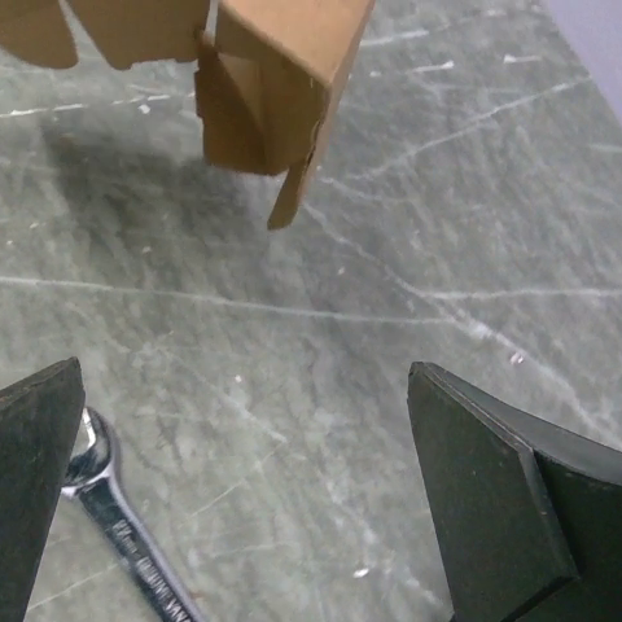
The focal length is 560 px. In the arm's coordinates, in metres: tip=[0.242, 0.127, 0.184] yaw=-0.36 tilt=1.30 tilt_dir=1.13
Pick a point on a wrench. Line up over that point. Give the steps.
Wrench: pixel (90, 485)
Spot straight below the gripper: (167, 469)
Gap right in the picture ~ -0.040 m
Gap up in the picture ~ -0.011 m
Picture right, in the arm's axes = (cos(yaw), sin(yaw)) = (cos(-0.36), sin(-0.36)) = (0.936, -0.352)
Picture up, in the arm's axes = (-sin(yaw), cos(yaw)) = (0.352, 0.936)
Move = gap right * picture right + gap up * picture up = -0.040 * (0.936, -0.352) + (-0.011) * (0.352, 0.936) = (-0.041, 0.004) m
Target = tip + move = (0.242, 0.127) + (-0.041, 0.004) = (0.201, 0.131) m
Distance to move = sqrt((-0.041)**2 + 0.004**2) = 0.041 m
Lined up before moving (within 0.02 m)? 0.041 >= 0.02, so no
